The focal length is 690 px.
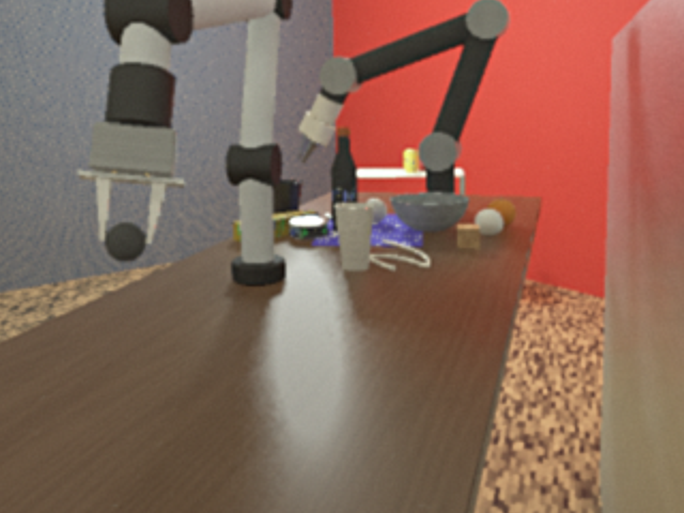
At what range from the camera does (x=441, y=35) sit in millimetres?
1654

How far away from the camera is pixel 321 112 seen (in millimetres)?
1794

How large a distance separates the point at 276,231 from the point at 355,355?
0.705m

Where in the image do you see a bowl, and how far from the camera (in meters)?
[430,214], 1.470 meters

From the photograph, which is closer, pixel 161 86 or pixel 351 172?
pixel 161 86

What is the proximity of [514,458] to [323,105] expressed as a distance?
4.135ft

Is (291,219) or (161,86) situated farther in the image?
(291,219)

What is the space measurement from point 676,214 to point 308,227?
82.5cm

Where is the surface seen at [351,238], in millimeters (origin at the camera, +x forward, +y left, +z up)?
(1201, -15, 34)

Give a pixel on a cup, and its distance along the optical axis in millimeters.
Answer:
(355, 234), 1198 millimeters

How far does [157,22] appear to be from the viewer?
2.325ft

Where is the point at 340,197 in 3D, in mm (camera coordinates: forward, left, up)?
(1512, 4, 132)

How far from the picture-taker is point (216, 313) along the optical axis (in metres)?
1.000

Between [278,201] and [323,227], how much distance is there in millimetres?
234

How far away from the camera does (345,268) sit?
1228 millimetres

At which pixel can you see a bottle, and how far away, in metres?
[343,174], 1.498 metres

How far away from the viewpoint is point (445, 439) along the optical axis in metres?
0.646

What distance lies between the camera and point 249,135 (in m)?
1.105

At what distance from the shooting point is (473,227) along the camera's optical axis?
53.87 inches
